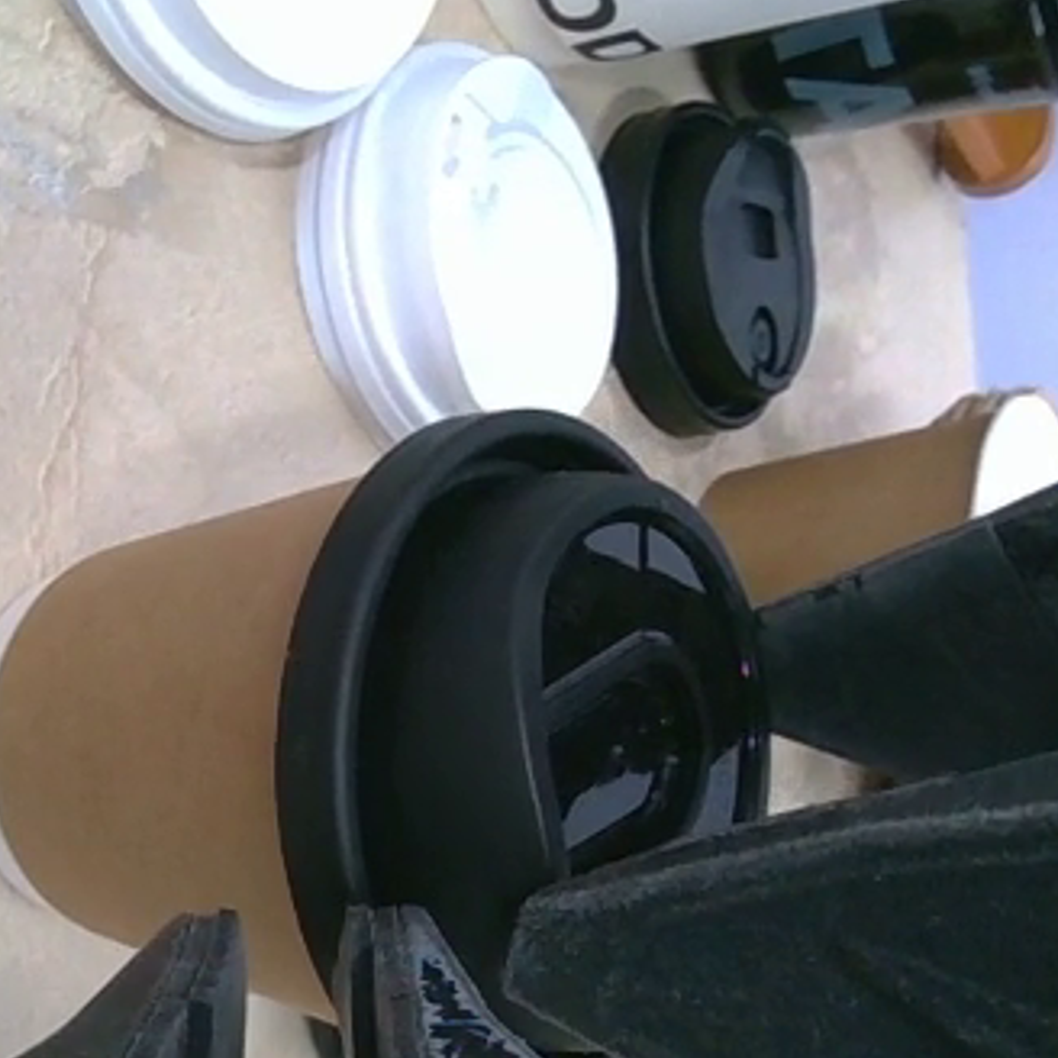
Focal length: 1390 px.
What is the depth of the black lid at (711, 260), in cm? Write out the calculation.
Actual size: about 8.6 cm
Opposite edges: (699, 103), (724, 428)
Apparent size = sqrt((724 - 699)^2 + (428 - 103)^2) = 326 px
Depth = focal length * actual size / apparent size = 1390 * 8.6 / 326 = 36.7 cm
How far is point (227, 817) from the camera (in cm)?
16.5
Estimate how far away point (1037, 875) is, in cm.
11.0
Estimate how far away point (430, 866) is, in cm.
14.8
